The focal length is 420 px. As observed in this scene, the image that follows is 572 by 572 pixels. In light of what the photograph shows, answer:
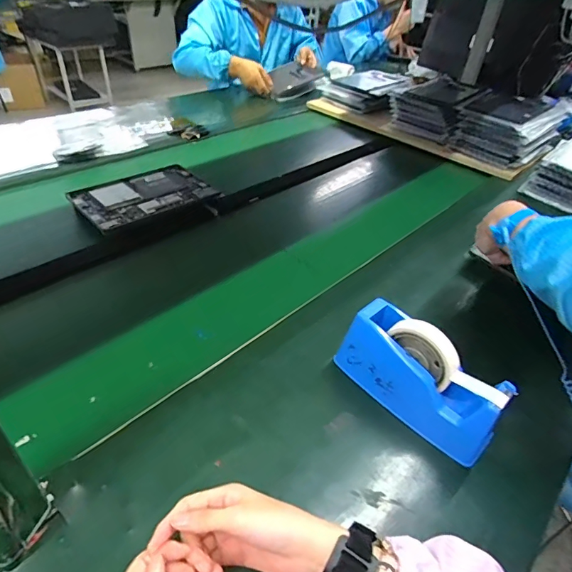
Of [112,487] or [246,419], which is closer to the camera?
[112,487]

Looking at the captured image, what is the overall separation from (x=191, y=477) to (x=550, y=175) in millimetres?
935

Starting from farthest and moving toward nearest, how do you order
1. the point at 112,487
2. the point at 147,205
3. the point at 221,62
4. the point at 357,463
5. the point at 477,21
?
1. the point at 221,62
2. the point at 477,21
3. the point at 147,205
4. the point at 357,463
5. the point at 112,487

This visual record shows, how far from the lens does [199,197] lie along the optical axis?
32.58 inches

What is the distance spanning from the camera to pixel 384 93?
1.20 metres

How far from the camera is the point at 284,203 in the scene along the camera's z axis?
88.7 cm

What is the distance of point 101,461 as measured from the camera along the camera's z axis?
0.43 meters

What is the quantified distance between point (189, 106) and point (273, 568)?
1491 mm

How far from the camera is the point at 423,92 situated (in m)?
1.10

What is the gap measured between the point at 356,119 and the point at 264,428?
1.03 meters

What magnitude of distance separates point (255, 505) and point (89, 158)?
852 mm

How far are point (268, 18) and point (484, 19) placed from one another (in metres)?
0.73

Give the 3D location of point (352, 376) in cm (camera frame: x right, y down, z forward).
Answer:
(8.8, 11.9, 55.3)

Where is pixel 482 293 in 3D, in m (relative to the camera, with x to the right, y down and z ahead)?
(0.361, 0.014, 0.772)

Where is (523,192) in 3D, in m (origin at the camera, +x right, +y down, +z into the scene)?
(0.550, -0.216, 0.973)

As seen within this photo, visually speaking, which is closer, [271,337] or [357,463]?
[357,463]

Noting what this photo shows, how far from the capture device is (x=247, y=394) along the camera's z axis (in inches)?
20.66

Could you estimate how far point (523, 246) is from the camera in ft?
1.62

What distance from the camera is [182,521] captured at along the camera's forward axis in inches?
13.91

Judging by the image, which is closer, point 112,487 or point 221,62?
point 112,487

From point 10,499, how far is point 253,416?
0.25 m

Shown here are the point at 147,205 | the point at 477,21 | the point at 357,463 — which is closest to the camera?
the point at 357,463

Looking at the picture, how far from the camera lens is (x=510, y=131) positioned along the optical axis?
97.9 centimetres
